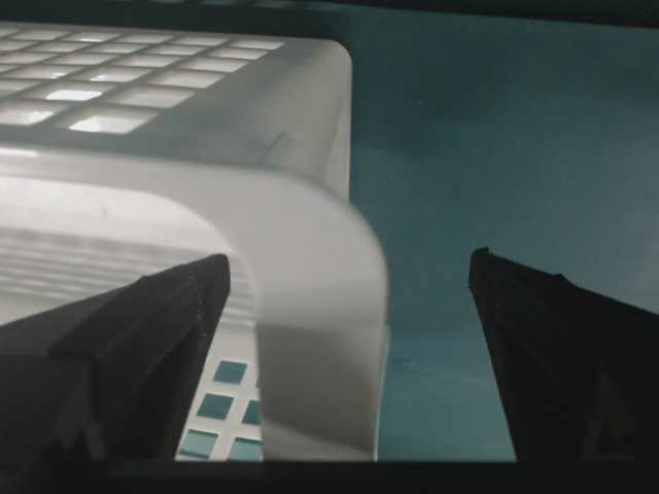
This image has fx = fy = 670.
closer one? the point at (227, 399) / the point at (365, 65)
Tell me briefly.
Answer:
The point at (365, 65) is closer to the camera.
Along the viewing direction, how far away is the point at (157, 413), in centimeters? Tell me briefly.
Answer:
It's 12.7 centimetres away.
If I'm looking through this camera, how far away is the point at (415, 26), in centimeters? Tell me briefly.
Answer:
That's 17.9 centimetres.
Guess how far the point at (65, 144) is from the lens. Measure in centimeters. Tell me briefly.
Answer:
8.2 centimetres from the camera.
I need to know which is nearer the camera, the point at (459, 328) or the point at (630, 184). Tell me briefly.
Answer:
It looks like the point at (630, 184) is nearer.
